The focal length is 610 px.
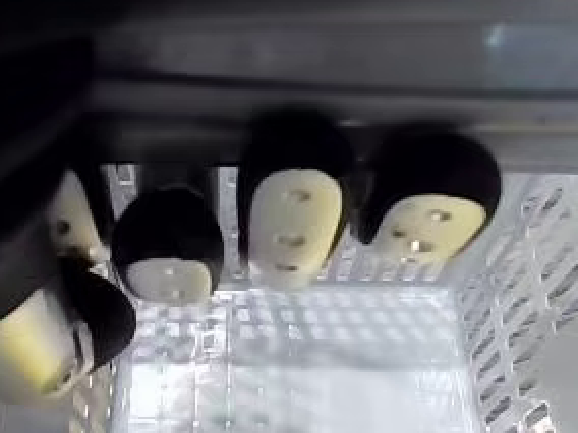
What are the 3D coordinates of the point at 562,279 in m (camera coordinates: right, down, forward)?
(0.116, 0.029, 0.291)

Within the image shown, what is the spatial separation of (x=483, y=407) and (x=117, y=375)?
0.209 meters

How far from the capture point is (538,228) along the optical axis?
312 mm

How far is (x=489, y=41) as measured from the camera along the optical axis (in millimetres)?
77

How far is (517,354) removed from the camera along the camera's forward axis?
1.061 ft

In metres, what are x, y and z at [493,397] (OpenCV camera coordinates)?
(0.108, 0.098, 0.345)

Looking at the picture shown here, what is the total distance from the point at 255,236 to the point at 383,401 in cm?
30.2

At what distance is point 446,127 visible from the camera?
8.8 cm

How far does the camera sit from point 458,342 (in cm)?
38.7

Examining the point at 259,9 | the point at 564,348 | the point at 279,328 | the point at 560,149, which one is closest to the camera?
the point at 259,9

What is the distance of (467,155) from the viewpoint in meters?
0.088

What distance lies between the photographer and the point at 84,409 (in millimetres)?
293

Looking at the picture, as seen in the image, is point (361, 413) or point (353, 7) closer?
point (353, 7)

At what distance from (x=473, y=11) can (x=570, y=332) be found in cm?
24.0

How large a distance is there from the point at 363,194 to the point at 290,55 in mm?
26

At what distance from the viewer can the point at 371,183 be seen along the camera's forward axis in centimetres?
9.3

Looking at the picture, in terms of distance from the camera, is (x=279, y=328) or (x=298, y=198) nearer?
(x=298, y=198)

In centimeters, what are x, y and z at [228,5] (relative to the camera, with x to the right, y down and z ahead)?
(-0.7, -2.3, 7.1)

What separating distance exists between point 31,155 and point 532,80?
59 mm

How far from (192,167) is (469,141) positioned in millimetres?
37

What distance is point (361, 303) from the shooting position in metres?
0.399

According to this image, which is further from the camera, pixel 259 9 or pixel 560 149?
pixel 560 149

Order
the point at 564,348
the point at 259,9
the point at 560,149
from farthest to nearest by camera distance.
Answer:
the point at 564,348 > the point at 560,149 > the point at 259,9
